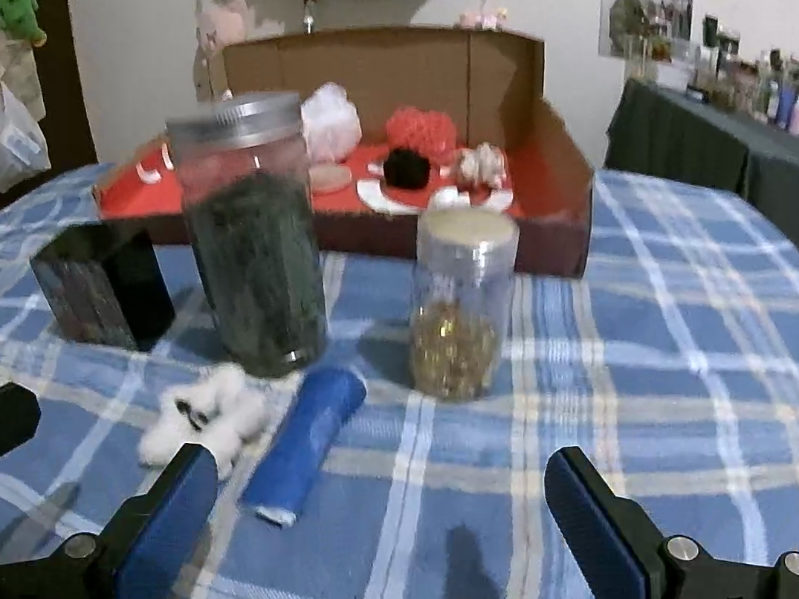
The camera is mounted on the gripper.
width of the blue roll located at (330, 397)? [m] Digits only. Answer: 0.021
Nearer to camera: the black box located at (99, 276), or the cardboard box located at (483, 78)? Answer: black box
